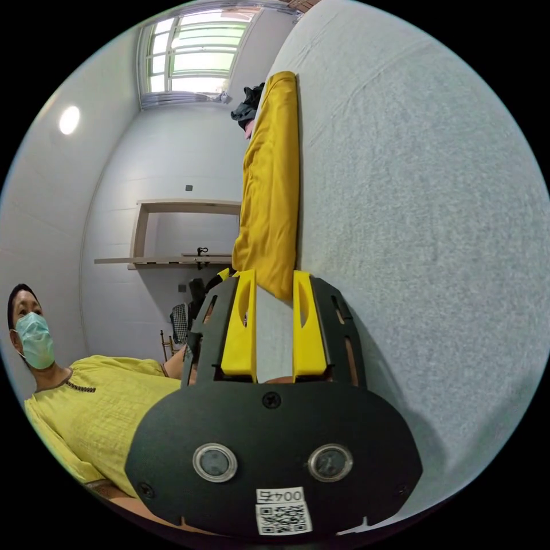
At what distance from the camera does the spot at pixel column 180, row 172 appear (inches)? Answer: That's 100.5 in.
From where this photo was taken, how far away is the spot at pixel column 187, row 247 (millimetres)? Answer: Somewhere near 3079 mm.
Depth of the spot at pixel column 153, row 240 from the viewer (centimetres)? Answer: I'd estimate 275.0 cm.
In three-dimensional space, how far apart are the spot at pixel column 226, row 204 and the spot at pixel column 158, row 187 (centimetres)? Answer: Best guess: 153.8 cm.
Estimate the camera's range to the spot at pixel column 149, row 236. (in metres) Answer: Around 2.722 m.
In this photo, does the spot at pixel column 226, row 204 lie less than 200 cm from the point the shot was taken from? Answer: no
